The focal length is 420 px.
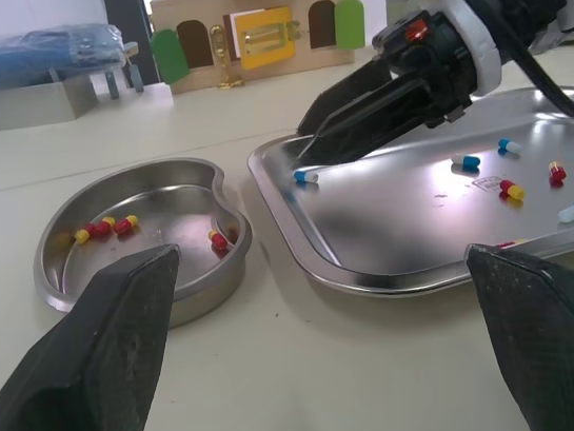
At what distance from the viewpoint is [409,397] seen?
14.5 centimetres

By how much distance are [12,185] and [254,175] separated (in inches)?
9.94

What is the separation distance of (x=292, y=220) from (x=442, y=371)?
0.097 metres

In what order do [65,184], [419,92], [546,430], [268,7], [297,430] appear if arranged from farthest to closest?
[268,7] > [65,184] > [419,92] > [297,430] > [546,430]

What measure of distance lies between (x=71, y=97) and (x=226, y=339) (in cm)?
52.2

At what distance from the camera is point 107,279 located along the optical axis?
76 mm

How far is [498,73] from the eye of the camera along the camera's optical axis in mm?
207

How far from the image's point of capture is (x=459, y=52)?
20.3 centimetres

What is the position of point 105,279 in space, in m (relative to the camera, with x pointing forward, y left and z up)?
(0.076, 0.033, -0.012)

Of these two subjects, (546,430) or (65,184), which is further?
(65,184)

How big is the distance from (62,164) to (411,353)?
1.264ft

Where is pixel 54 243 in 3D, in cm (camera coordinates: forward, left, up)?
(24.4, 13.8, -1.7)

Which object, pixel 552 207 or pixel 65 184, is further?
pixel 65 184

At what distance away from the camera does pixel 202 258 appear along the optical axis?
0.235 m

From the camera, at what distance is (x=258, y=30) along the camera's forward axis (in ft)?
1.959

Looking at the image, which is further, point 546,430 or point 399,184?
point 399,184

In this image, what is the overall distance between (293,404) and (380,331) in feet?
0.156

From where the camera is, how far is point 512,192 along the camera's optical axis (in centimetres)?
25.4

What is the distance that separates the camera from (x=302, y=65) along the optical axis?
0.658 m

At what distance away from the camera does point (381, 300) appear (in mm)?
186

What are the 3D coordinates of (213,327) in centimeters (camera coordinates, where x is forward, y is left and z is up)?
(18.2, 3.3, -4.9)

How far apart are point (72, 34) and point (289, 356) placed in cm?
57.2

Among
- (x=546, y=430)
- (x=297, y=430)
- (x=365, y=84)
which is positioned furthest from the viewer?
(x=365, y=84)
